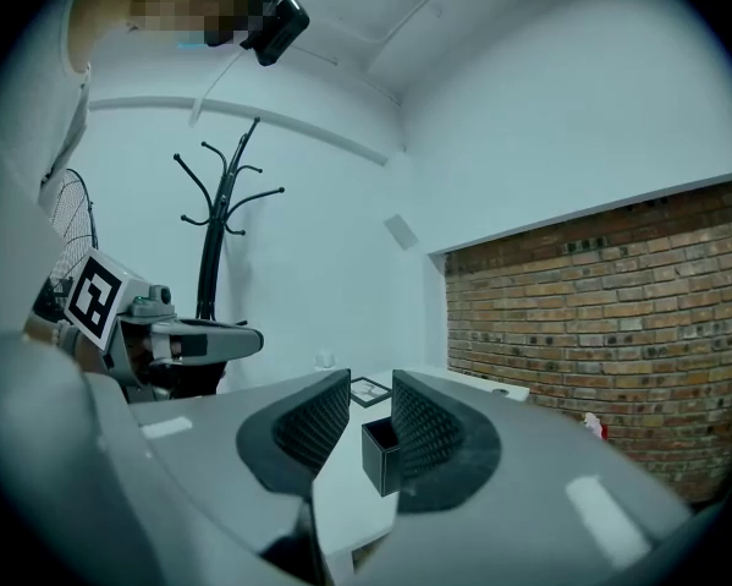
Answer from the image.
The vector from the surface at <505, 363> to the surface at <521, 313> has a length of 0.256m.
The direct distance between the surface at <489, 307> and the surface at <386, 108> works out to 1.655m.
The surface at <521, 313> is at a depth of 0.700m.
Between the surface at <480, 201> and the surface at <268, 272>, the distance is 1.016m.
The distance between the lens and the surface at <489, 307> is 0.837m.
